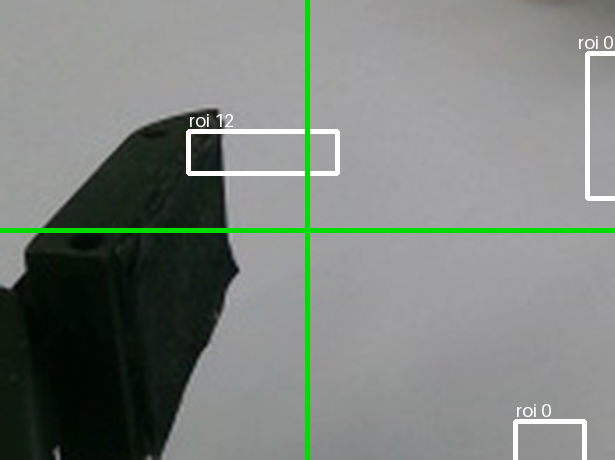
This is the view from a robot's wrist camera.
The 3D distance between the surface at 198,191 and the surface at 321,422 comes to 0.091 metres.
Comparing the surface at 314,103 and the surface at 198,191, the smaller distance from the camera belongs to the surface at 198,191.
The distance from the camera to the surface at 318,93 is 0.250 metres.
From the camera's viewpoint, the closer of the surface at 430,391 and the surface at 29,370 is the surface at 29,370.
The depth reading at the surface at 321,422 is 0.171 metres.
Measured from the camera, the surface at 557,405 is 0.174 metres away.
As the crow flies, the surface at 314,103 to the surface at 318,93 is 0.006 metres.
